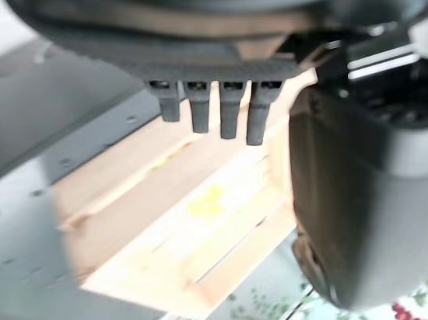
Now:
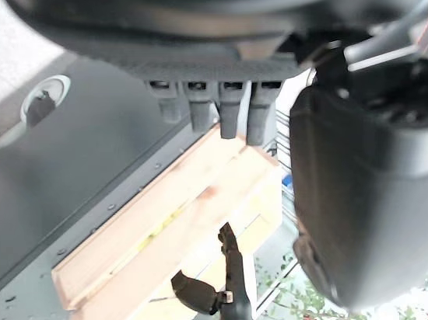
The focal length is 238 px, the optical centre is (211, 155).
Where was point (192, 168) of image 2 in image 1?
hidden
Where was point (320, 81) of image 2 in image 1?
on the gripper
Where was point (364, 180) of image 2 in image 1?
on the gripper
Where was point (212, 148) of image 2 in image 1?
hidden
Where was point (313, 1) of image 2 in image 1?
on the gripper
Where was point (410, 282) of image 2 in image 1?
on the gripper
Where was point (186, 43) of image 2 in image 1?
on the gripper
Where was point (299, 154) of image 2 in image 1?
on the gripper
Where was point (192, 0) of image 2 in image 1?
on the gripper
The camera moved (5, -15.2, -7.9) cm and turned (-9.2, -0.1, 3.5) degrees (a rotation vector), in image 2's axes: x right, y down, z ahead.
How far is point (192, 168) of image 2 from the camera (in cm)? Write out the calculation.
Same point in image 1: hidden, so can't triangulate
Depth ≈ 37.5 cm
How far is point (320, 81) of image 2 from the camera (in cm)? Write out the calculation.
Same point in image 1: it moves with the camera, so can't triangulate
Depth ≈ 6.7 cm
